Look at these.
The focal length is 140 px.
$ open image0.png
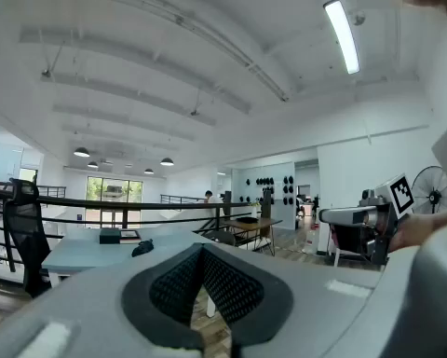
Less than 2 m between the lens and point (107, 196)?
Nope.
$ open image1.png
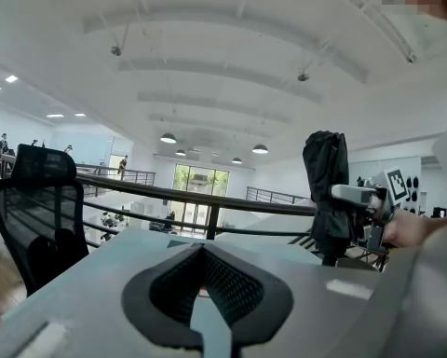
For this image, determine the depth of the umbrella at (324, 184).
0.23 m.
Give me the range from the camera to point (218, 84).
3.43 m.
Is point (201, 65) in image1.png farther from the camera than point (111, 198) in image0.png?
Nope.
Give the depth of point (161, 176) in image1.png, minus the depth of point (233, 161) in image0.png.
1.37 m.
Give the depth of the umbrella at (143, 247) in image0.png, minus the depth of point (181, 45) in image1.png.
-1.43 m.
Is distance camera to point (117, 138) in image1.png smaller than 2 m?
Nope.
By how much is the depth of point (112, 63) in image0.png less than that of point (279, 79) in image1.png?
1.17 m.
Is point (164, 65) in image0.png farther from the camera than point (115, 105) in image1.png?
Nope.
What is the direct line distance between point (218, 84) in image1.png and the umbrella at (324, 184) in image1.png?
4.13 m.
